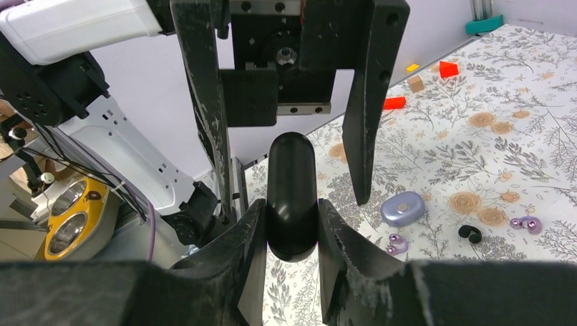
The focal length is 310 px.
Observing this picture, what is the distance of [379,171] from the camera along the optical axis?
554mm

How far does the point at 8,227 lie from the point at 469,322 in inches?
100.03

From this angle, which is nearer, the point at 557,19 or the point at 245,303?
the point at 245,303

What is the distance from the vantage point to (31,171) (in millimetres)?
1160

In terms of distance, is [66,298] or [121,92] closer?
[66,298]

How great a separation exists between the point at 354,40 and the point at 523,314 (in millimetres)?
187

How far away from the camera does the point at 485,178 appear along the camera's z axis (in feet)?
1.445

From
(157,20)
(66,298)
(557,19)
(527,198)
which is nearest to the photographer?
(66,298)

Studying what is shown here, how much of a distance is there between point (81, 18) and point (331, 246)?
1.101ft

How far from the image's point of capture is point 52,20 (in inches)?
11.96

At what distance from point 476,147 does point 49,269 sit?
1.840ft

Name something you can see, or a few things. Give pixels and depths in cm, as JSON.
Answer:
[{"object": "purple case", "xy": [403, 208], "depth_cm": 43.9}, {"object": "black case", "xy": [291, 171], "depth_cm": 14.3}]

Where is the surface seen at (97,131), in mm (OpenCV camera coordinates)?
(-250, -41, 408)

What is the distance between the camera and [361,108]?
19.2 centimetres

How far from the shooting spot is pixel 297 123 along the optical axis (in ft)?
2.750

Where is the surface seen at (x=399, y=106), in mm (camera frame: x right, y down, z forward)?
(238, -122, 662)

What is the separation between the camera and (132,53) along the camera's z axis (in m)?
0.671

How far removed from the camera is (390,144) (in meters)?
0.589
